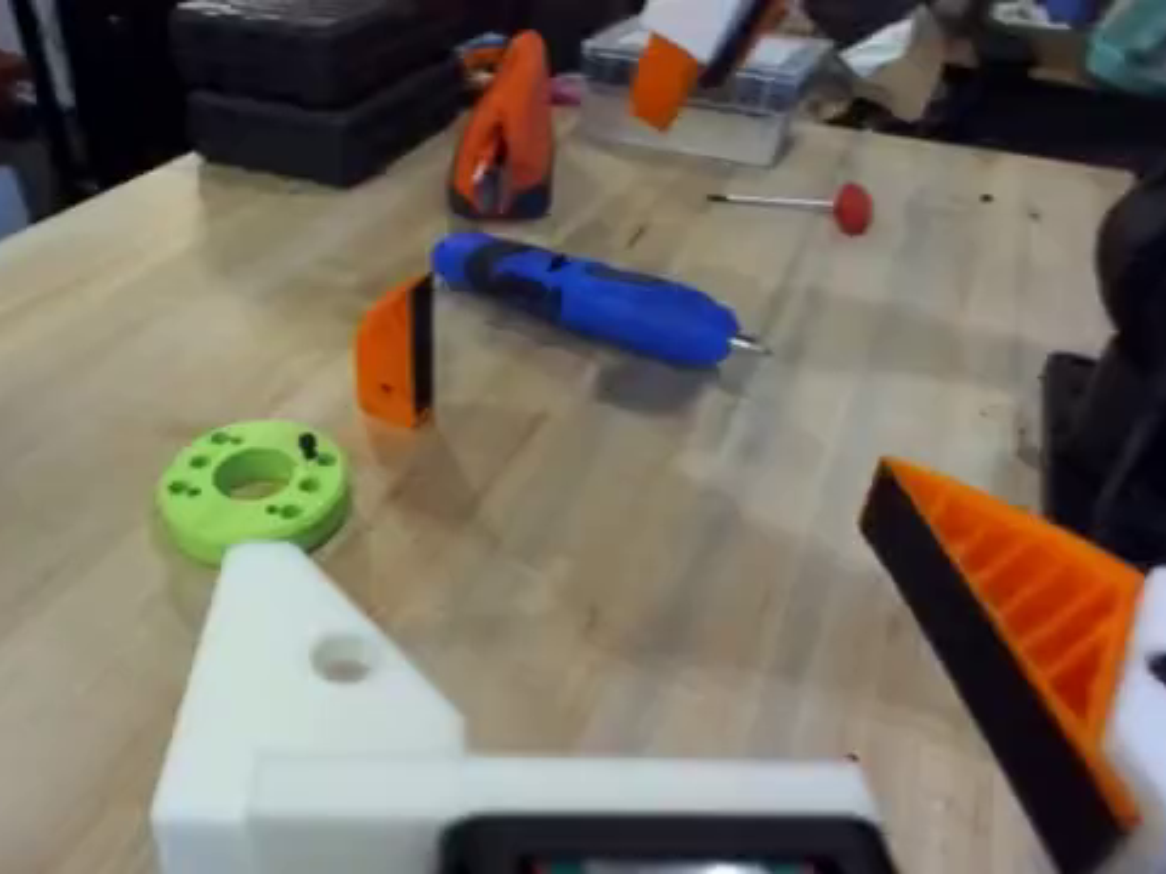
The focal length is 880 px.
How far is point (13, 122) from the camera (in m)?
2.92
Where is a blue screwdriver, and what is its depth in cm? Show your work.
Pixel: (623, 307)
Edge pixels: (436, 250), (766, 351)
Size in the image = √((766 − 436)² + (351 − 250)²) = 345 px
Physical size ≈ 22.0 cm
Distance from the camera = focal length × physical size ÷ size in the image = 880 × 22.0 ÷ 345 = 56.1 cm
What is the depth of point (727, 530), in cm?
41.9
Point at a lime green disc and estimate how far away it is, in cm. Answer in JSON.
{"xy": [256, 484], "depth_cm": 44.1}
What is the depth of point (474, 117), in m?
0.68
